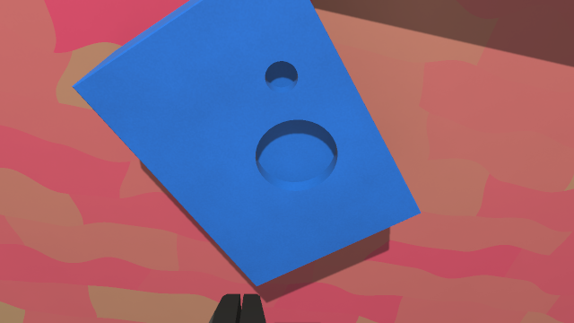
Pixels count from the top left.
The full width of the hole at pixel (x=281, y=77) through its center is 0.011 m.
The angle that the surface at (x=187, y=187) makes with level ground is 0°.
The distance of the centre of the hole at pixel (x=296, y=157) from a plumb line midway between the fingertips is 0.016 m.
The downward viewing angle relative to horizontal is 59°.
